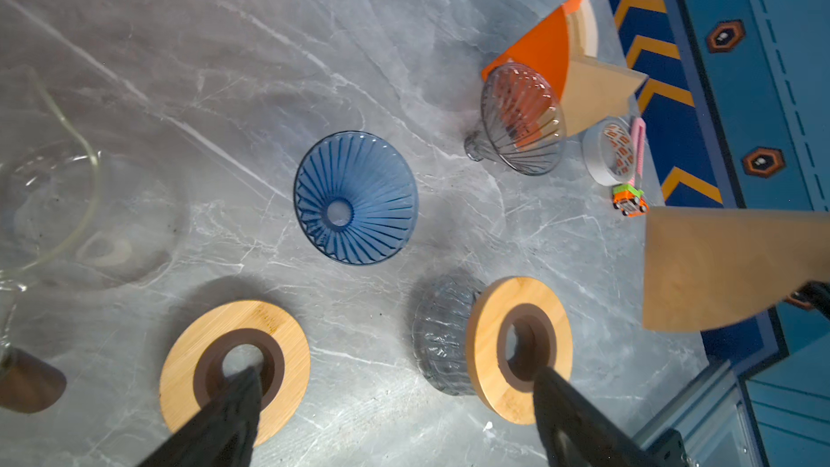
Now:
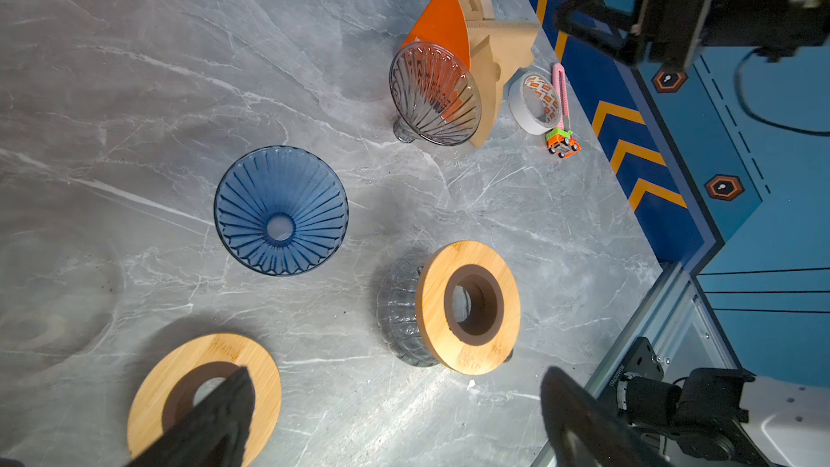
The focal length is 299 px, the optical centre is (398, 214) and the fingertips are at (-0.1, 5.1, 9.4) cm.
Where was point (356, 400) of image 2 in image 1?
[373, 408]
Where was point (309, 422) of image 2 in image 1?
[324, 416]
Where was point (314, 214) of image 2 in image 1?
[378, 209]
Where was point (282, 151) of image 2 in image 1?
[366, 139]
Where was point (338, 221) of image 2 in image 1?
[403, 222]
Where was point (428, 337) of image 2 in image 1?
[475, 369]
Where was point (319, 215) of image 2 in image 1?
[383, 211]
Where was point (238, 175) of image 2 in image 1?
[322, 152]
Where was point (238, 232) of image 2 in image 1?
[308, 207]
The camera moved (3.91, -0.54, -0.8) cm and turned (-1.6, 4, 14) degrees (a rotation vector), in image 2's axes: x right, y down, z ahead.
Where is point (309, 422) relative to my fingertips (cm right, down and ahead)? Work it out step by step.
Match in image 1: (324, 416)
Lens distortion: small, but non-square pixels can throw off triangulation
Depth ≈ 27.4 cm
Right of the camera ≈ -8.1 cm
Down from the camera ≈ 17.9 cm
From the fingertips = (right, down, depth) - fingertips = (-8.1, 17.9, 27.4) - (-0.1, 5.1, 9.4) = (-8.0, 12.8, 18.0) cm
Between the fingers? no
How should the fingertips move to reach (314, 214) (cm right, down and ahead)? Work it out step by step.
Match in image 1: (378, 209)
Lens distortion: small
Corrected for the turn = (378, 209) rotated by (1.6, -4, -14) degrees = (355, 208)
Shift in x = 355 - 314 = 41 px
Pixels from centre = 355 - 398 = -43 px
Depth = (focal length * move right - pixels from centre * move ahead) / shift = (299 * 3.91 - (-43) * (-0.8)) / 41 = (1169.09 - 34.4) / 41 = 1134.69 / 41 = 27.7 cm
Right of the camera = (x - centre x) * depth / focal length = (314 - 398) * 27.7 / 299 = -7.8 cm
Down from the camera = (y - centre y) * depth / focal length = (214 - 214) * 27.7 / 299 = 0.0 cm
From the fingertips = (right, down, depth) - fingertips = (-7.8, 0.0, 27.7) - (-0.1, 5.1, 9.4) = (-7.7, -5.1, 18.3) cm
Between the fingers? no
